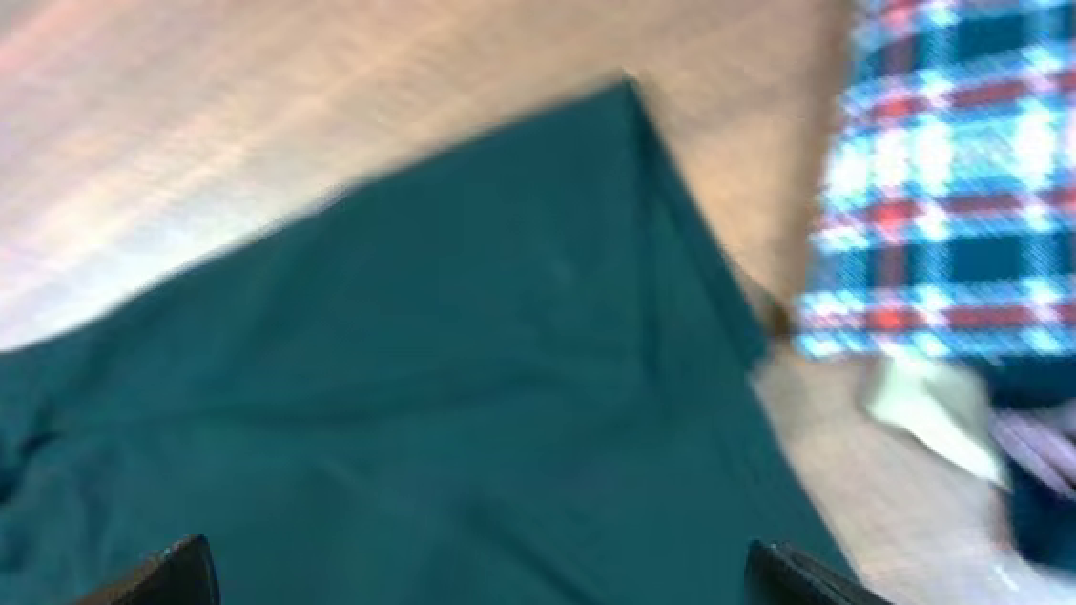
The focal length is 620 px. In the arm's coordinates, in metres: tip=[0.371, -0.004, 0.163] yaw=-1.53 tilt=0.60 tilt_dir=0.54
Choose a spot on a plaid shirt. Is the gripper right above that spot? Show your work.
Plaid shirt: at (964, 241)
Going straight down, the gripper lands at: (625, 462)
Error right in the image ≈ 0.112 m
Error up in the image ≈ 0.076 m
Image right, in the arm's axes = (cos(yaw), sin(yaw)) = (cos(-1.53), sin(-1.53)) = (0.041, -0.999)
Image up, in the arm's axes = (-sin(yaw), cos(yaw)) = (0.999, 0.041)
Move = error right × image right + error up × image up = 0.112 × (0.041, -0.999) + 0.076 × (0.999, 0.041) = (0.081, -0.109) m
Goal = tip + move = (0.371, -0.004) + (0.081, -0.109) = (0.452, -0.113) m
Distance to move = √(0.081² + (-0.109)²) = 0.136 m
Lined up (within 0.02 m)? 0.136 ≥ 0.02, so no
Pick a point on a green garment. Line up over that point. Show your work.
Green garment: at (420, 399)
Going straight down, the gripper lands at: (625, 462)
Error right in the image ≈ -0.094 m
Error up in the image ≈ 0.025 m
Image right, in the arm's axes = (cos(yaw), sin(yaw)) = (cos(-1.53), sin(-1.53)) = (0.041, -0.999)
Image up, in the arm's axes = (-sin(yaw), cos(yaw)) = (0.999, 0.041)
Move = error right × image right + error up × image up = -0.094 × (0.041, -0.999) + 0.025 × (0.999, 0.041) = (0.021, 0.095) m
Goal = tip + move = (0.371, -0.004) + (0.021, 0.095) = (0.392, 0.091) m
Distance to move = √(0.021² + 0.095²) = 0.097 m
Already lined up (within 0.02 m)? 0.097 ≥ 0.02, so no
